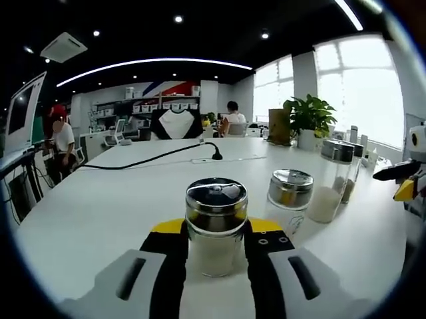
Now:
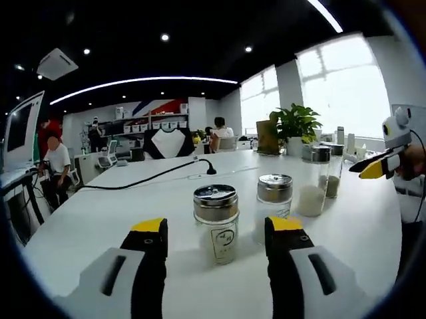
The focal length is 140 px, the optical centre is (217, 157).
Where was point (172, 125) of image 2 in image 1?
[182, 106]
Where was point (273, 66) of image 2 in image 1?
[289, 56]
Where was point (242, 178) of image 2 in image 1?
[250, 167]
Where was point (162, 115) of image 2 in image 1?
[173, 97]
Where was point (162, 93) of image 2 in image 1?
[174, 74]
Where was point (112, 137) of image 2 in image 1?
[120, 117]
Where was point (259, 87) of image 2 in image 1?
[274, 75]
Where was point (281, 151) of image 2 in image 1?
[292, 142]
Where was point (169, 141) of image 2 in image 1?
[177, 122]
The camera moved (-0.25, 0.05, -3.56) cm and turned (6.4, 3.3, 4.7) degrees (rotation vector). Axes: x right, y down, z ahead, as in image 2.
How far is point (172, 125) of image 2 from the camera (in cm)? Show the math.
Same point in image 1: (182, 106)
Lens distortion: small
Corrected for the turn = (182, 106) rotated by (-6.4, -3.3, -4.7) degrees = (171, 126)
Disparity in x = 171 - 172 = -1 px, too small to triangulate
Depth ≈ 468.9 cm
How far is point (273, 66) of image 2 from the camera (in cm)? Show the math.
Same point in image 1: (289, 56)
Lens distortion: too large to triangulate
Depth ≈ 266.4 cm
